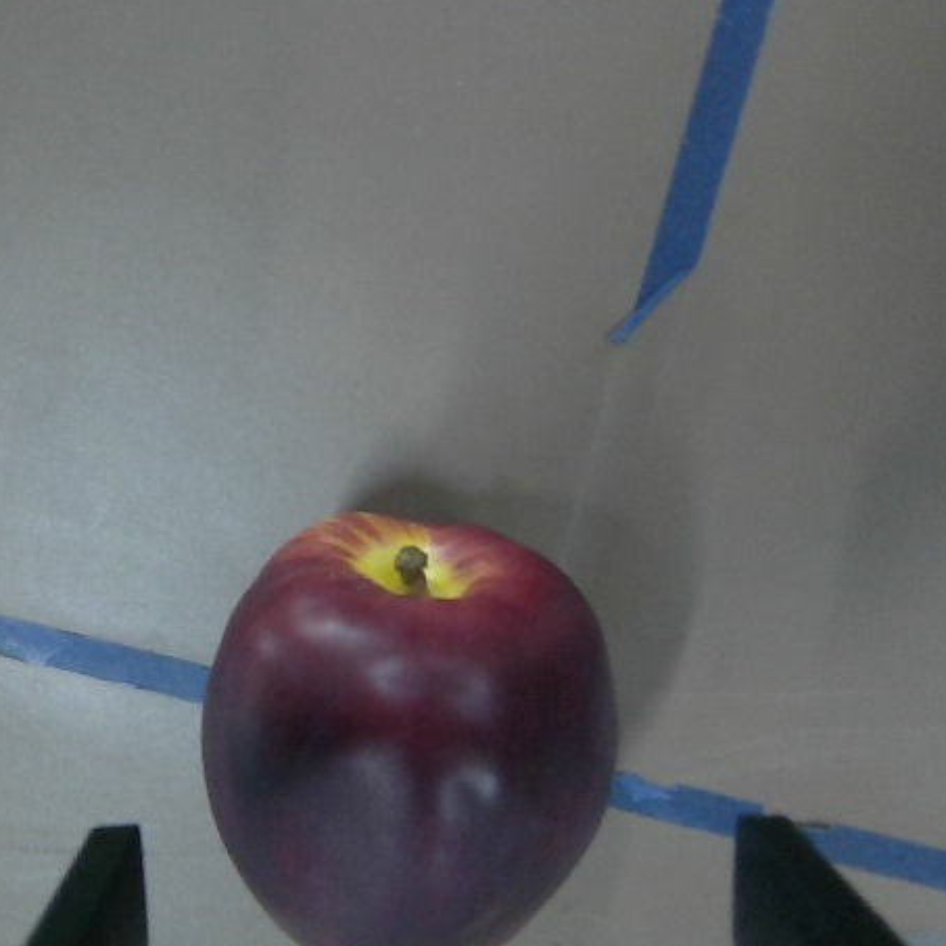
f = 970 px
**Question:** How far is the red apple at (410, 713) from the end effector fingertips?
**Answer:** about 2.2 centimetres

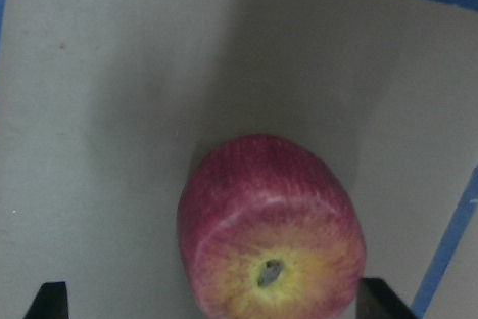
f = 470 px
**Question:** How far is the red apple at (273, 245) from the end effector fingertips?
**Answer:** about 2.8 centimetres

